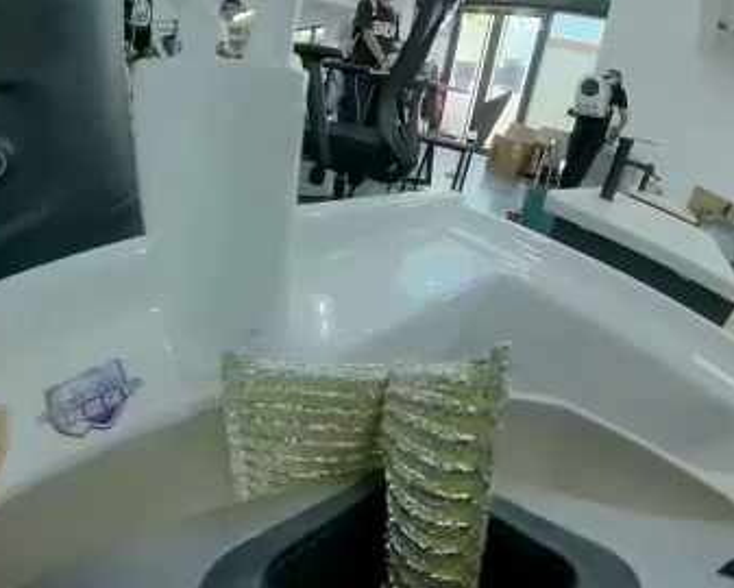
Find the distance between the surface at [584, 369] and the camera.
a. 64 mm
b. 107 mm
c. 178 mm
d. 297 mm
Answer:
c
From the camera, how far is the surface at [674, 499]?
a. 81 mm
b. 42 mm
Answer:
a
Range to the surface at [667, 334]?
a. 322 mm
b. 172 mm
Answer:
b
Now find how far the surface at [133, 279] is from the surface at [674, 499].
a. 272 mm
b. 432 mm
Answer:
a
